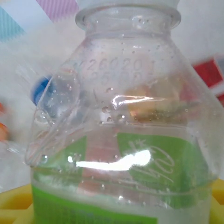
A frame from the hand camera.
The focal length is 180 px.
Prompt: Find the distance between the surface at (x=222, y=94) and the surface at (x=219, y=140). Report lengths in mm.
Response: 73mm.

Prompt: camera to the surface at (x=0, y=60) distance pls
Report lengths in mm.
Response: 492mm.

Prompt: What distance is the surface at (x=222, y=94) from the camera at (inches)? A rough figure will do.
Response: 8in.

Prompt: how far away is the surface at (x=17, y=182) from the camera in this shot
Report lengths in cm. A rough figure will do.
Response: 32cm.

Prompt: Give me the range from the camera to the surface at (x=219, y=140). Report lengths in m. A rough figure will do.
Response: 0.24m.

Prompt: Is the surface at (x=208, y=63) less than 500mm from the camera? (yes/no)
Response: Yes.

